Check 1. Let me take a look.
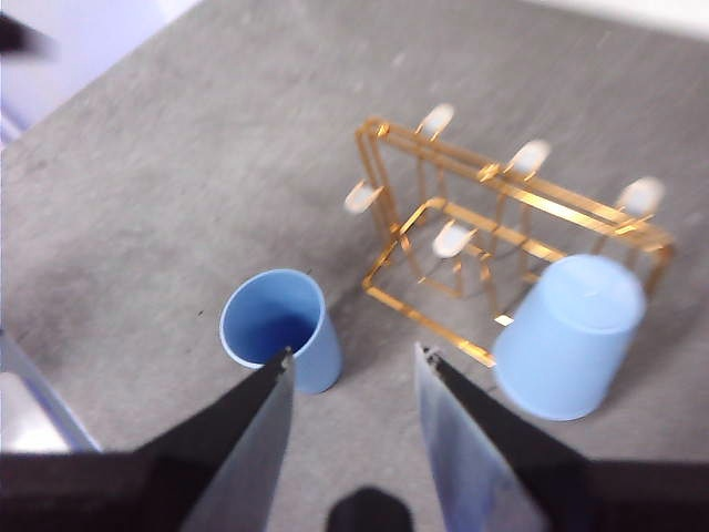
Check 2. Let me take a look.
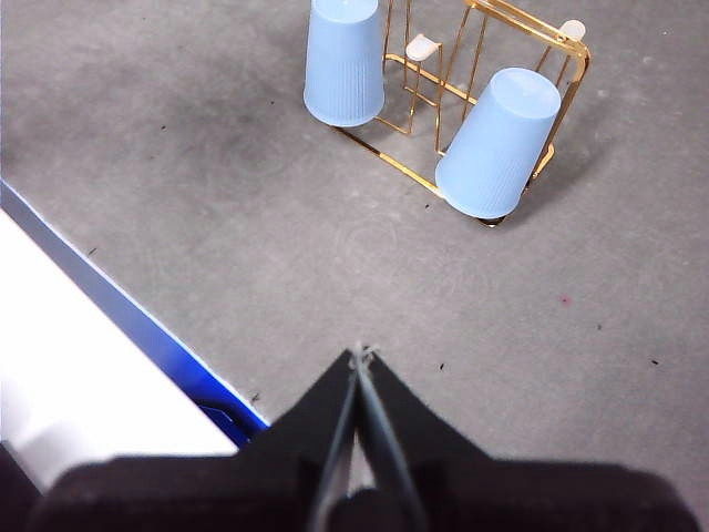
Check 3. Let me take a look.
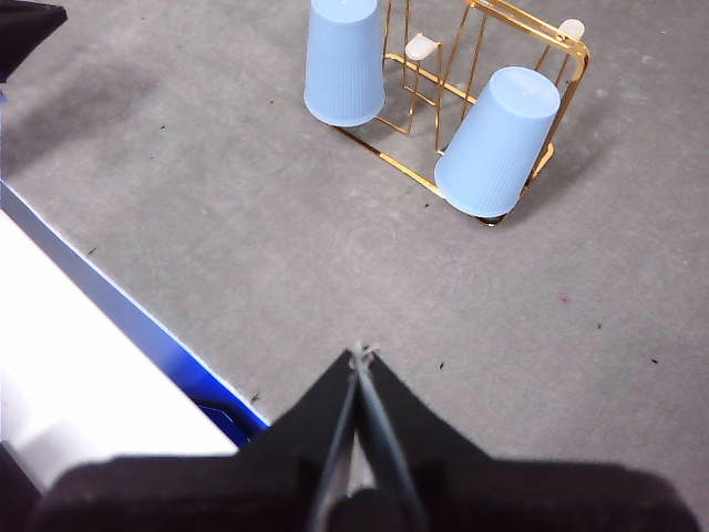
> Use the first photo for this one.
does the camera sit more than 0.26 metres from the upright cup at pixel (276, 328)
Yes.
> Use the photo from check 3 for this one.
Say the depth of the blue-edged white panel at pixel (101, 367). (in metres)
0.416
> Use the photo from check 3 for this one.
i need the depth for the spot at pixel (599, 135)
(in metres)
0.542
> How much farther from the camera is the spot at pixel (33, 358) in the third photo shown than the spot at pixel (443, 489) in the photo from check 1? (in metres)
0.310
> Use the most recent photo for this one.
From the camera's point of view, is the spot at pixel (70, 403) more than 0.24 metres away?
Yes.
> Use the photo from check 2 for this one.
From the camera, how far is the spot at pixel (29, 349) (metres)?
0.421
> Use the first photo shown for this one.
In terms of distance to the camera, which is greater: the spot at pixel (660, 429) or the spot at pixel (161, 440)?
spot at pixel (660, 429)
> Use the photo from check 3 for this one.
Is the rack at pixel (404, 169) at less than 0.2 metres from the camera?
No.
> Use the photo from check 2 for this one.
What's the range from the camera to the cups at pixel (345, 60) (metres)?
0.430
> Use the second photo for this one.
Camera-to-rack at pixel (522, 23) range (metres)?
0.370
